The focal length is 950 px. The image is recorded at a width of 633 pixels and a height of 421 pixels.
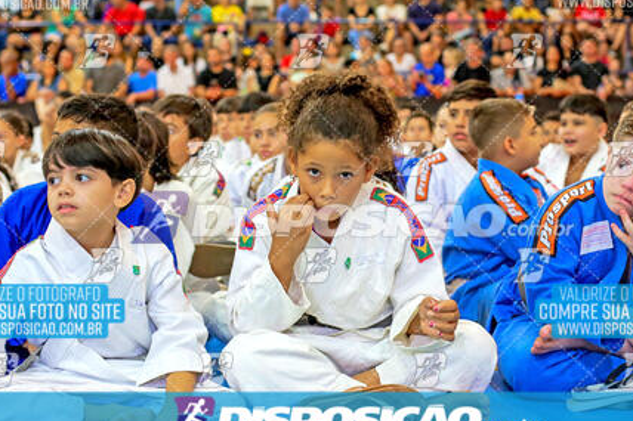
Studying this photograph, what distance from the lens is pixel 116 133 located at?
7.56ft

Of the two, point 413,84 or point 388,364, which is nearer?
point 388,364

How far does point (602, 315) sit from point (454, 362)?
403 millimetres

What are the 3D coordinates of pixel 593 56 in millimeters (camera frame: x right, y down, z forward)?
(1772, -982, 6015)

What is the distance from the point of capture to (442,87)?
6.02m

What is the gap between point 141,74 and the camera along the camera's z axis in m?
6.00

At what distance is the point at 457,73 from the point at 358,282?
3.87m

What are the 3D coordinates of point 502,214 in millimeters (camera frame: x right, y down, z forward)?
(545, 13, 2783)

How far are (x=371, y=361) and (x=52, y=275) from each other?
725mm

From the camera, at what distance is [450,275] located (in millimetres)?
2930

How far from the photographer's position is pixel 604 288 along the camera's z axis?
2.27 metres

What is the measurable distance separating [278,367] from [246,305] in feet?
0.55

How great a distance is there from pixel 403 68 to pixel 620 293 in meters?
4.19

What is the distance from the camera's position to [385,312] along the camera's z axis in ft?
7.31

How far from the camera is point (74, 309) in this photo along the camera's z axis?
1991mm

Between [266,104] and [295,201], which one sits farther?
[266,104]

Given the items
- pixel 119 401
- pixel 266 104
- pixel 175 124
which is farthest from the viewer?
pixel 266 104

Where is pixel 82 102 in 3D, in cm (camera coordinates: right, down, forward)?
(-63, -29, 256)

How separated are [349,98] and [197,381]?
2.45 ft

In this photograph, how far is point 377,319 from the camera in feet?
7.28

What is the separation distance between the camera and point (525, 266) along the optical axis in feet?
7.95

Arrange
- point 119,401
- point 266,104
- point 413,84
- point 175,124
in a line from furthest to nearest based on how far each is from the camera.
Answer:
1. point 413,84
2. point 266,104
3. point 175,124
4. point 119,401

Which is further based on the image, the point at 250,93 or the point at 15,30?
the point at 15,30
